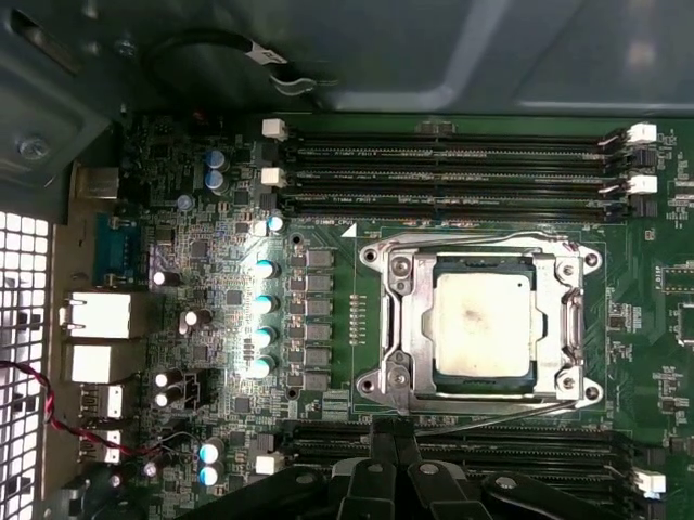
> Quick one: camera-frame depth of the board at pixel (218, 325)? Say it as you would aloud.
one hundred eighty-seven millimetres
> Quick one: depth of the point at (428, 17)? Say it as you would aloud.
one hundred thirty-one millimetres
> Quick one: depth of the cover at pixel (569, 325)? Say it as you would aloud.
one hundred seventy-five millimetres
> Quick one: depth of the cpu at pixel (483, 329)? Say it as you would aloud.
one hundred seventy-five millimetres
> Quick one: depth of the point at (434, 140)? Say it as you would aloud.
one hundred eighty-four millimetres
